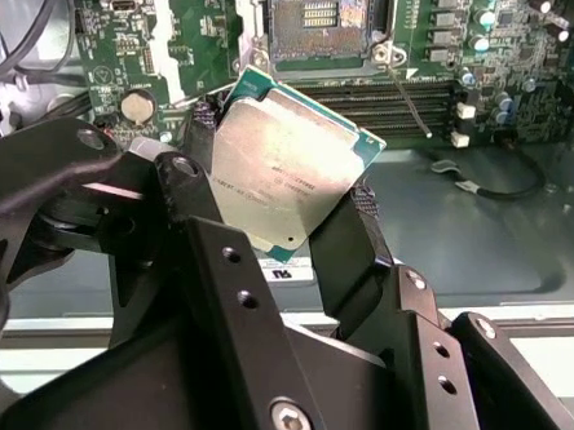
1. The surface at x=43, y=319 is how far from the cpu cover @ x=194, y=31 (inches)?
~7.0 in
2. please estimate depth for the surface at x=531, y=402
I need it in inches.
~3.8 in
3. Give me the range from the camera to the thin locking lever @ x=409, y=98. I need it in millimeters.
~318 mm
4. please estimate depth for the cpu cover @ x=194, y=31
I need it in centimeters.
~29.1 cm
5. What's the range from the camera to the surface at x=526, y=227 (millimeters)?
~288 mm
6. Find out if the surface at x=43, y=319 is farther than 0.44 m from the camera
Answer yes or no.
No
